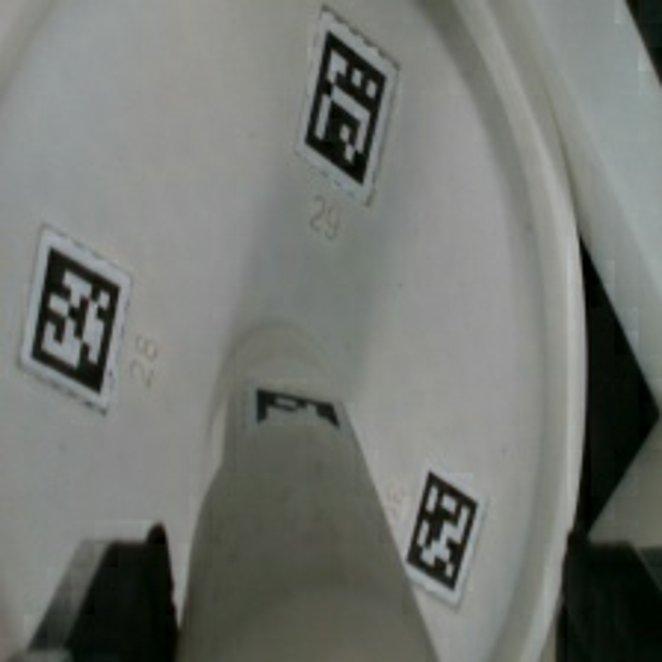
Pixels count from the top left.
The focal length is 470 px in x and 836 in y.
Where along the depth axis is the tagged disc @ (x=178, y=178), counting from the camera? About 144 mm.
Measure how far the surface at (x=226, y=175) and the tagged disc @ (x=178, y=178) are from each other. About 14 mm.
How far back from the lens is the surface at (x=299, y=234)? About 150 mm.
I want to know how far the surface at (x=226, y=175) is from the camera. About 146 mm.
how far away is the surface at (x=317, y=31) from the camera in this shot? About 144 mm.
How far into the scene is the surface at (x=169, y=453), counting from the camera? About 153 mm.
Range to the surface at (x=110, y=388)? About 149 mm.
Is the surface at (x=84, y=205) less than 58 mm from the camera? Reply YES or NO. NO.
